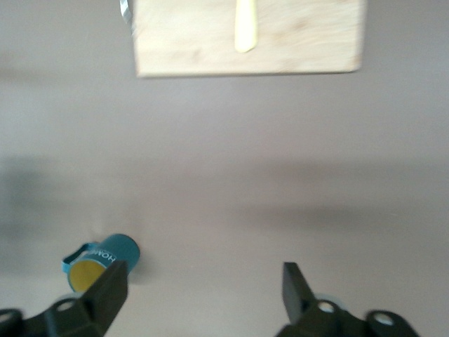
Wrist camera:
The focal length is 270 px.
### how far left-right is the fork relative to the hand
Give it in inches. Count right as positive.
1.7

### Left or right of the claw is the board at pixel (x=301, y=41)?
right

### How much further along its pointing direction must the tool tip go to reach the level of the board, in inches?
9.8

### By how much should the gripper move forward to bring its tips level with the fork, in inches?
10.0

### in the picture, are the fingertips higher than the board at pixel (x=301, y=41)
no

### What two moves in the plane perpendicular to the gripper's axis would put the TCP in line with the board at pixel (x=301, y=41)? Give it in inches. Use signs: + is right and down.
(4.8, -8.5)

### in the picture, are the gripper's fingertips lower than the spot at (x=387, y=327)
no

